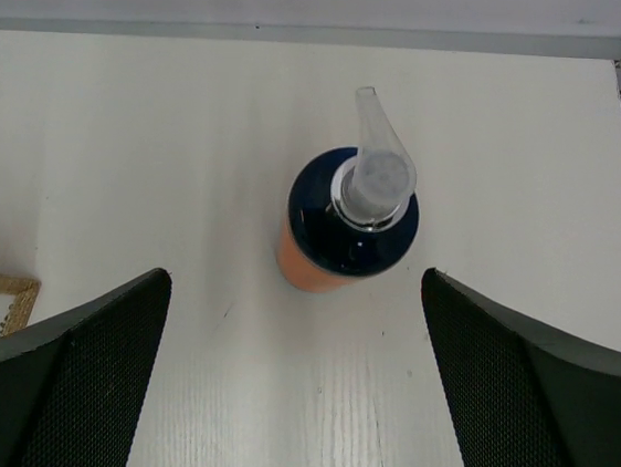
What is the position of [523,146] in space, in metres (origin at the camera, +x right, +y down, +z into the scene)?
(0.165, -0.068, 0.337)

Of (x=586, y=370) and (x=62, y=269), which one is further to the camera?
(x=62, y=269)

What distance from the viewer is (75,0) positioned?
30.7 centimetres

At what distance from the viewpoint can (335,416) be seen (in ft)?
0.939

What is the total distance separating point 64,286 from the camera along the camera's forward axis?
28.2 cm

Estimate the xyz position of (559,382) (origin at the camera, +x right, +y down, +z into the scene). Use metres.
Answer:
(0.041, 0.024, 0.071)

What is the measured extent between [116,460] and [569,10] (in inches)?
16.35

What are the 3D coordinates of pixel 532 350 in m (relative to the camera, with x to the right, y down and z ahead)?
(0.041, 0.022, 0.081)

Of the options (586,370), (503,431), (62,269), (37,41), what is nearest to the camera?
(586,370)

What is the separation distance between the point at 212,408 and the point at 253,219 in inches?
5.02

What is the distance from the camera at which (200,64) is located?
1.050 ft

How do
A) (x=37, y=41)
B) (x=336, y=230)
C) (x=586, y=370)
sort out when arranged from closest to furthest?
(x=586, y=370)
(x=336, y=230)
(x=37, y=41)

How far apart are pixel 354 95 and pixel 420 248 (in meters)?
0.126

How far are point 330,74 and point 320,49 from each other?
0.075 ft

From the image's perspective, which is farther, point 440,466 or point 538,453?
point 440,466

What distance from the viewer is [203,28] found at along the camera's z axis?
0.330m

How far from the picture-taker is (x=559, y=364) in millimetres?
72

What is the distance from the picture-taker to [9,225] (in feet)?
0.935

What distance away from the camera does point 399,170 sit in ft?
0.420

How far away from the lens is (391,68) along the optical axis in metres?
0.337

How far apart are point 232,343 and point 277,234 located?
0.080 meters

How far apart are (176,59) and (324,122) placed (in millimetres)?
121
